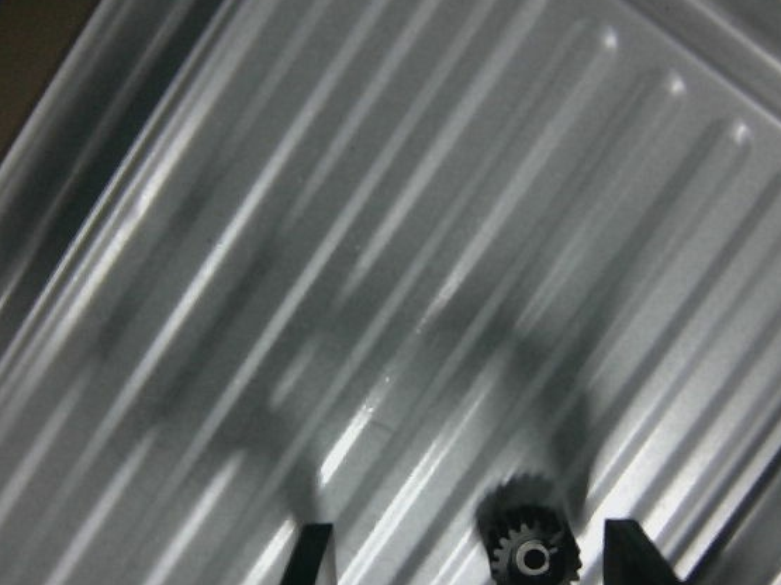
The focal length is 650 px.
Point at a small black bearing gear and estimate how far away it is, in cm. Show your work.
Pixel: (534, 550)
Edge pixels: (489, 564), (577, 549)
Size in pixels = sqrt((577 - 489)**2 + (564 - 549)**2) = 89 px
True size ~ 2.1 cm
Depth = focal length * true size / size in pixels = 650 * 2.1 / 89 = 15.3 cm
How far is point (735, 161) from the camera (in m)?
0.16
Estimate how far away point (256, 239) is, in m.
0.15
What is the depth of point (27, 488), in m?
0.16
